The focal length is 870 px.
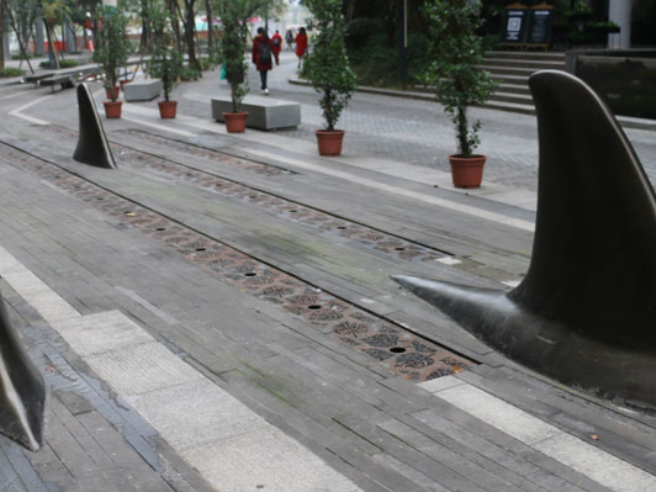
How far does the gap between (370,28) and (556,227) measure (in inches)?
1026

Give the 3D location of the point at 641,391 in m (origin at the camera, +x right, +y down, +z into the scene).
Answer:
(1.84, 0.85, 5.01)

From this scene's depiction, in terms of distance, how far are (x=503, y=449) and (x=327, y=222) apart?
568 cm

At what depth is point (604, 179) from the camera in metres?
5.16

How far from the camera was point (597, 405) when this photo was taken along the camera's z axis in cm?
511

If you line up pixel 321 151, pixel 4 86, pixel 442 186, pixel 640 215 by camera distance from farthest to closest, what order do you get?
pixel 4 86, pixel 321 151, pixel 442 186, pixel 640 215

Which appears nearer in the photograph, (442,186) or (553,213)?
(553,213)

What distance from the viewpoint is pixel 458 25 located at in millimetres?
11554

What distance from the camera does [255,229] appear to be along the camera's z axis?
382 inches

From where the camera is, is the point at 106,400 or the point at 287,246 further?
the point at 287,246

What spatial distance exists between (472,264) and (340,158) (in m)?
6.69

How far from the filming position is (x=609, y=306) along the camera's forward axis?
5252 millimetres

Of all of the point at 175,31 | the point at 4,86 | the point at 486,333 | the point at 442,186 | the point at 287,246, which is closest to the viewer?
the point at 486,333

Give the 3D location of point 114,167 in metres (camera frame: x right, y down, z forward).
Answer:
(-3.37, -1.25, 13.83)

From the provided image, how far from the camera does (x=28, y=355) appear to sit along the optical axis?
5855 millimetres

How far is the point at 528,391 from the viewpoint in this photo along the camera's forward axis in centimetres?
534

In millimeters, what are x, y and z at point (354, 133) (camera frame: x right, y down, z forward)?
(544, -2282, 17619)

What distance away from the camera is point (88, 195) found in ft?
38.7

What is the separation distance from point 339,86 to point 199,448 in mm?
10597

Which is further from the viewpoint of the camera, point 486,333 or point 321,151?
point 321,151

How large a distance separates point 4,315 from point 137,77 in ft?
106

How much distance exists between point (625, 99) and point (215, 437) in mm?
15332

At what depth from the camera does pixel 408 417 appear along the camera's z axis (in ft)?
16.5
